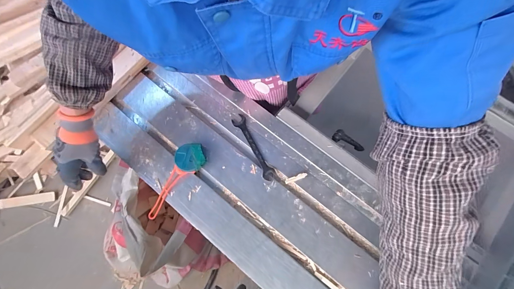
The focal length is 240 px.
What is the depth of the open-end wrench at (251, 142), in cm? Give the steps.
Edges: (239, 120), (272, 180)
Actual span across the line of sight ≈ 16.3 cm
Span in the image = √((272 − 239)² + (180 − 120)²) = 68 px
Depth = focal length × actual span ÷ span in the image = 240 × 16.3 ÷ 68 = 57.5 cm
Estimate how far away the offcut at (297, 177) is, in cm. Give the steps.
Edges: (285, 182), (307, 173)
Actual span across the line of sight ≈ 5.4 cm
Span in the image = √((307 − 285)² + (182 − 173)²) = 24 px
Depth = focal length × actual span ÷ span in the image = 240 × 5.4 ÷ 24 = 54.0 cm
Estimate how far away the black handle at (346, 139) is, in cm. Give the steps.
Edges: (336, 130), (362, 151)
Actual span across the line of sight ≈ 8.2 cm
Span in the image = √((362 − 336)² + (151 − 130)²) = 33 px
Depth = focal length × actual span ÷ span in the image = 240 × 8.2 ÷ 33 = 59.6 cm
